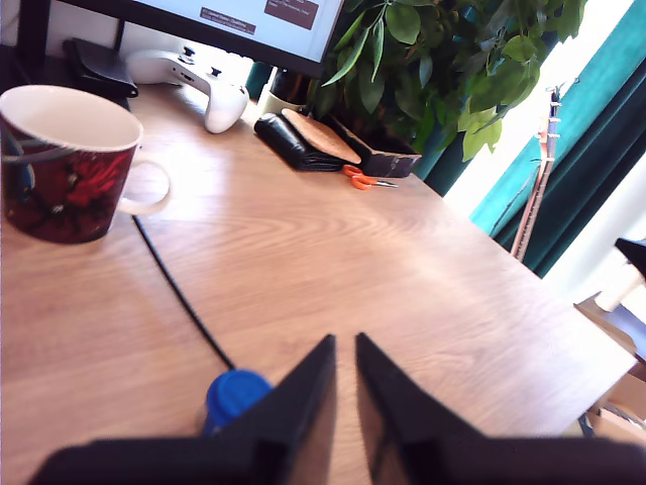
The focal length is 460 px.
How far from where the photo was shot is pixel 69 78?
498 mm

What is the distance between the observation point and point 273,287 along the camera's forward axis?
1.226 feet

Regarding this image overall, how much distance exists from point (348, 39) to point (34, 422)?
1.869 ft

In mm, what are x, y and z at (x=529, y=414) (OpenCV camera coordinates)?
(170, 145, 385)

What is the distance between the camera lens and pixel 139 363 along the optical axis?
26.8cm

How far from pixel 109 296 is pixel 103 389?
0.231 ft

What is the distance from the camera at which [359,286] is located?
429mm

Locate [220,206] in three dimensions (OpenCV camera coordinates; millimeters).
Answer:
(-101, -33, 436)

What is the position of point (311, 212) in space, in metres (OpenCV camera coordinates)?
(-0.017, -0.031, 0.504)

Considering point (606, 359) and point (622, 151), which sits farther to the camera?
point (622, 151)

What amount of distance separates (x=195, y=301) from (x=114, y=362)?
0.241 feet

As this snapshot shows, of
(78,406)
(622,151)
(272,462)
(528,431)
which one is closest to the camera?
(272,462)

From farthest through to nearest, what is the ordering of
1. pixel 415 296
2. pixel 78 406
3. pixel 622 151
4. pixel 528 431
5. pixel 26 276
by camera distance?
pixel 622 151
pixel 415 296
pixel 528 431
pixel 26 276
pixel 78 406

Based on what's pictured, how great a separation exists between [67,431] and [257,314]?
0.15 meters

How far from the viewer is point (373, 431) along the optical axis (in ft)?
0.32

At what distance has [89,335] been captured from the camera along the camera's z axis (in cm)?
26.9

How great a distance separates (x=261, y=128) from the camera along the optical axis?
607mm

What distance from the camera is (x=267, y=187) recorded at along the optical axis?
50.9 cm

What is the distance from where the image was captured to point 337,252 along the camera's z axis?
462 mm

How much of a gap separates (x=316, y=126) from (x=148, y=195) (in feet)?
0.97

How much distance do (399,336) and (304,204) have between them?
192mm

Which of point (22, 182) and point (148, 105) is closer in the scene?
point (22, 182)
